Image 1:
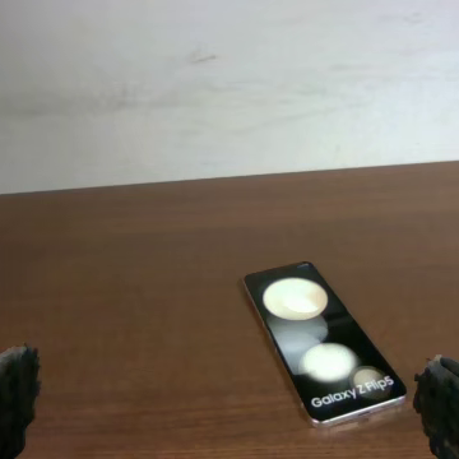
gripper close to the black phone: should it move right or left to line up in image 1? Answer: right
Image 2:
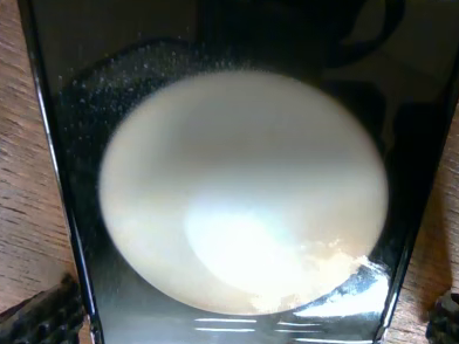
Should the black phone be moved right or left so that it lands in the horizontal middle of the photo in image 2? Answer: left
